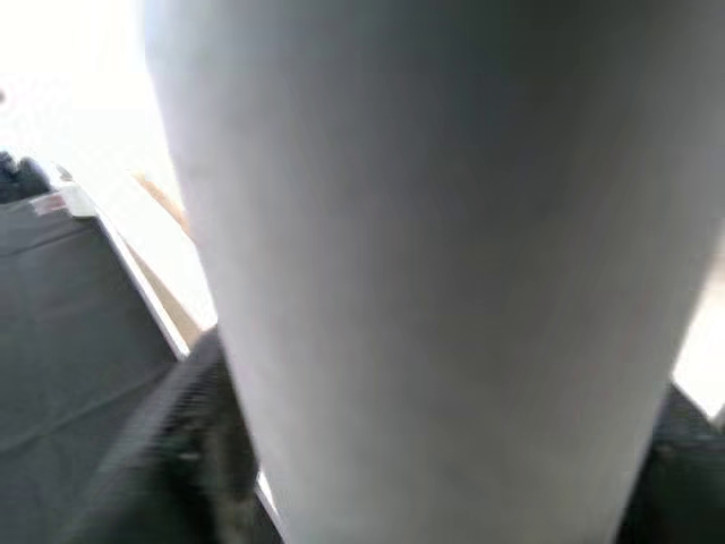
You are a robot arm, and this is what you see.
Prompt: Depth estimate for the leg @ (429, 272), please.
Response: about 46 mm

Prompt: How far from the camera would you say the surface at (280, 161) is?
Response: about 45 mm

Prompt: How far does the camera sit from the surface at (653, 481)?
Response: about 61 mm

Prompt: Estimate the camera's range to the surface at (307, 202).
Response: about 46 mm

Prompt: is the surface at (437, 302) further away than 30 mm from cam
Reply YES or NO.
Response: YES

